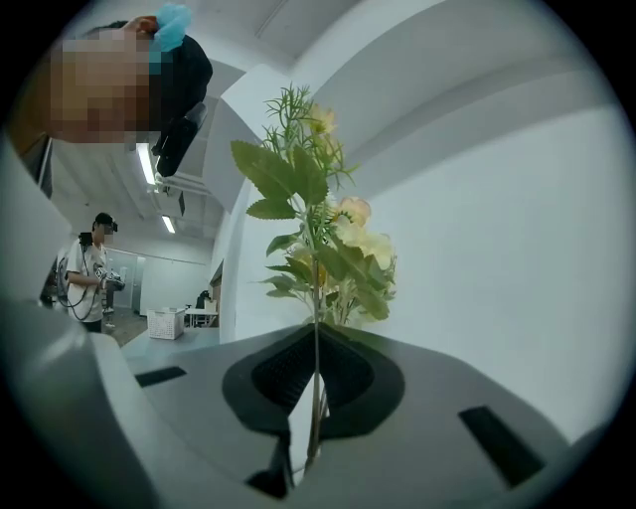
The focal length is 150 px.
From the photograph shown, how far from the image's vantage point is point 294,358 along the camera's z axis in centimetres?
7.3

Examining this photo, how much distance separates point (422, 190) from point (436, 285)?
127 mm

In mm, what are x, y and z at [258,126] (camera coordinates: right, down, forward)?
(-139, -289, 273)

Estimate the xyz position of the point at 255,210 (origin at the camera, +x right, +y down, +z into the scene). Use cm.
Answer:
(-5.1, -3.4, 11.3)

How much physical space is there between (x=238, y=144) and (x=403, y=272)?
22.4cm

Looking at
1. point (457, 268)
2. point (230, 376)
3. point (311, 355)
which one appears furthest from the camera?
point (457, 268)

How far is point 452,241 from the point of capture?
0.139 meters

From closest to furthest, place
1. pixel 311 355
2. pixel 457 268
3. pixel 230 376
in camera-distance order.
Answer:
pixel 230 376
pixel 311 355
pixel 457 268

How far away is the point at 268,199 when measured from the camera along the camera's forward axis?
11.0 centimetres

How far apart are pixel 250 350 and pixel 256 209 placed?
0.098m

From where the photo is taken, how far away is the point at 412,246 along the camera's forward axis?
176 mm

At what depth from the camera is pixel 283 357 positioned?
0.066 metres

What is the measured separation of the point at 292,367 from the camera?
7.1 cm

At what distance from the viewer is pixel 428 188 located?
166 mm

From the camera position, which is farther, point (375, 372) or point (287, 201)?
point (287, 201)

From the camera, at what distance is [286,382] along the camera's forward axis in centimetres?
6.6

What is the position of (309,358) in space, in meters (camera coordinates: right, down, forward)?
(-0.006, 0.068, 0.084)

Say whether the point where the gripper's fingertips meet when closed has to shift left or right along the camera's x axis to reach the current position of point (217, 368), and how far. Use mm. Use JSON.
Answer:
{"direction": "left", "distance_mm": 36}

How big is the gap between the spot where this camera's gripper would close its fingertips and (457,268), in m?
0.165

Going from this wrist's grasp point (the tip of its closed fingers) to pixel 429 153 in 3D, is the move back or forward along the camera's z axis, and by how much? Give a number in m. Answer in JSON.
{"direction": "forward", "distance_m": 0.058}

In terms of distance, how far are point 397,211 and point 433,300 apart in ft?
0.429

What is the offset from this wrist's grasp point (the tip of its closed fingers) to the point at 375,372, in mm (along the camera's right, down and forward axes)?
(30, -3, -57)

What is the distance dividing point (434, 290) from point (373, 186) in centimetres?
18.9

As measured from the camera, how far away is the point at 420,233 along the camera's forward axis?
171 millimetres

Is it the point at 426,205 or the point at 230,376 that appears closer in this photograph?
the point at 230,376
